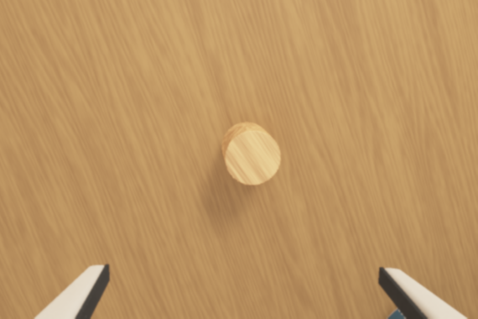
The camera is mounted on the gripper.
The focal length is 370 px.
### What's the left-right, up-down, front-back correction to get the jaws on the cylinder located at (250, 154)? I need it in m. Just the number. Use signs: + is right and up and forward.
(0.015, 0.010, 0.132)

### Does aligning the hand with the surface at (136, 182) involve moving right? Write 1 for yes and 0 for no.
0

### How far left or right of the fingertips is the surface at (153, 211)? I need it in m. Just the number. Positive means right.
-0.057

### How far must I translate sideways so my jaws align with the surface at (283, 54)? I need it in m. Just the number. Count right as positive.
0.042

### in my own camera frame should I move up or down so I'm pointing straight at the surface at (283, 54)
up

